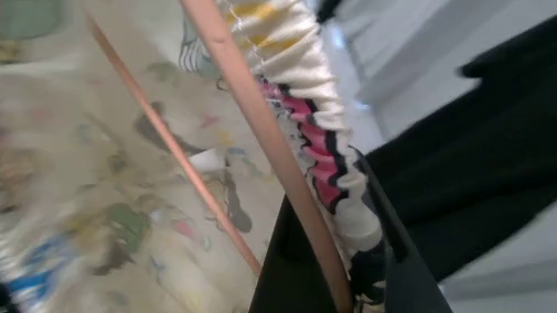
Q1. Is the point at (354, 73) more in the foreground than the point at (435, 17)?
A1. no

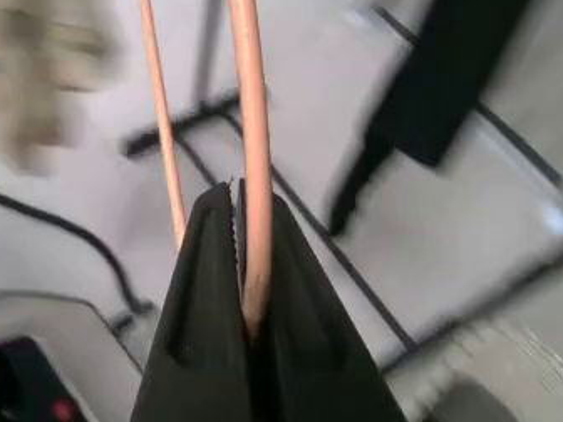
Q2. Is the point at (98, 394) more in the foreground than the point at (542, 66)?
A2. yes

